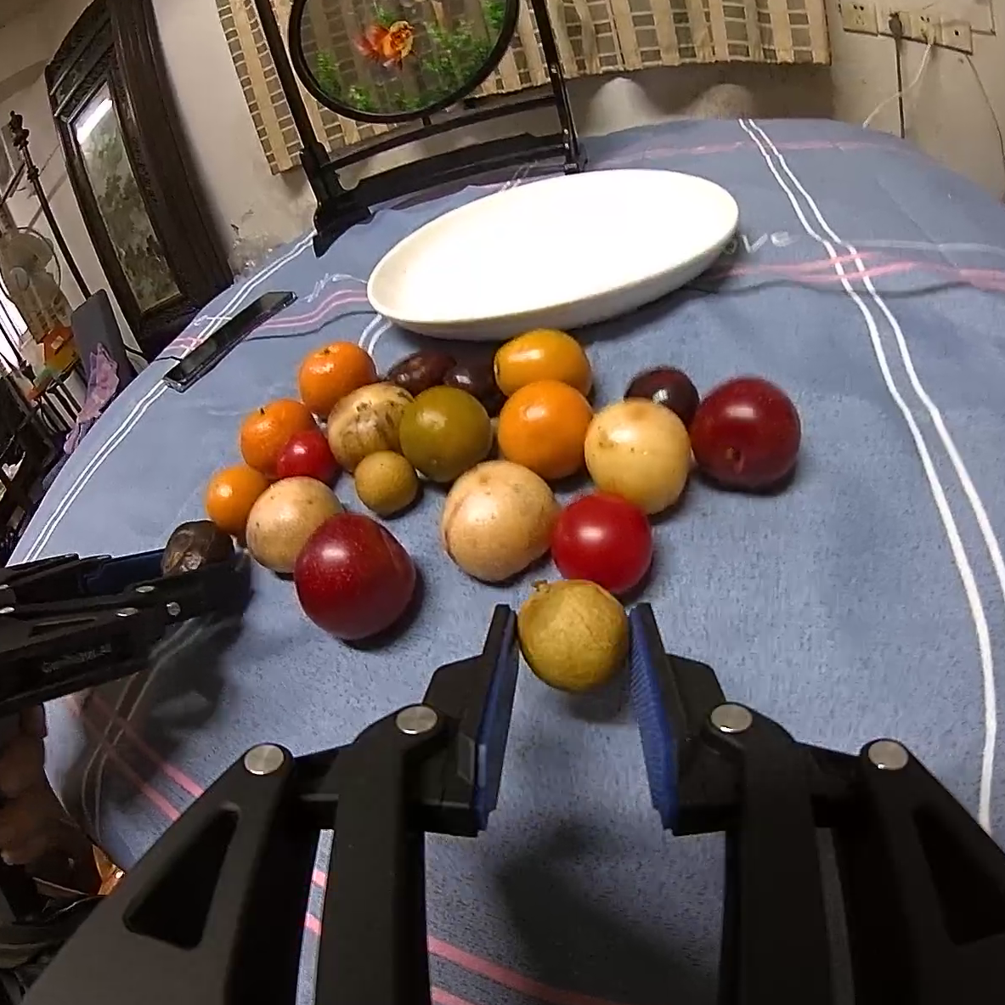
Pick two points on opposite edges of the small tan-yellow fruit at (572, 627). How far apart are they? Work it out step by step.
Actual size ≈ 2.6 cm
Edges: (567, 580), (580, 693)
Apparent size = sqrt((580 - 567)^2 + (693 - 580)^2) = 114 px
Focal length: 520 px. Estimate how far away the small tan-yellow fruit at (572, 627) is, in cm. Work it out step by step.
Distance from the camera = focal length * actual size / apparent size = 520 * 2.6 / 114 = 11.9 cm
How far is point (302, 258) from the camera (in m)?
0.566
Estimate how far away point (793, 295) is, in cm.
25.0
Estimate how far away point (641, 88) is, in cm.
92.1
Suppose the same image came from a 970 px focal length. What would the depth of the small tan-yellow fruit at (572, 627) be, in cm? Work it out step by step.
Distance from the camera = focal length * actual size / apparent size = 970 * 2.6 / 114 = 22.1 cm
